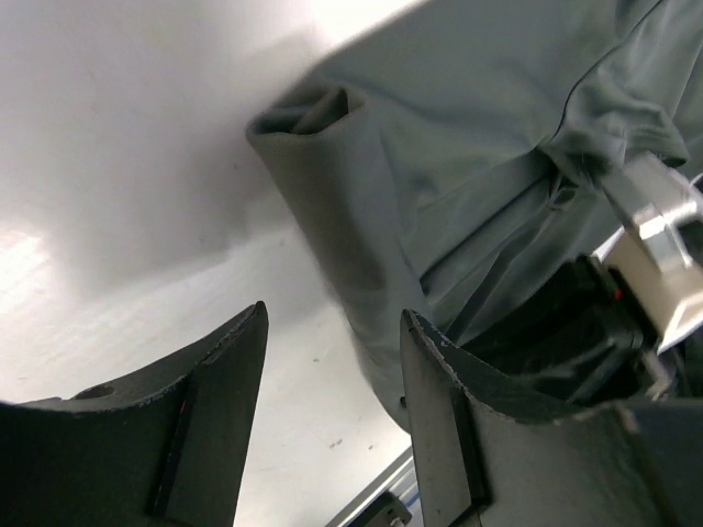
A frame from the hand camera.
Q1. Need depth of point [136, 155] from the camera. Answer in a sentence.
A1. The image puts point [136, 155] at a depth of 0.132 m.

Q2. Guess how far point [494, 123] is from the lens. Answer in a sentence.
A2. The scene depth at point [494, 123] is 0.208 m.

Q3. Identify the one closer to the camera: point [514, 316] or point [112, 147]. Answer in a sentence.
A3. When point [514, 316] and point [112, 147] are compared by distance to the camera, the closer is point [112, 147].

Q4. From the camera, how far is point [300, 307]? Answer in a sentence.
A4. Point [300, 307] lies at roughly 0.204 m from the camera.

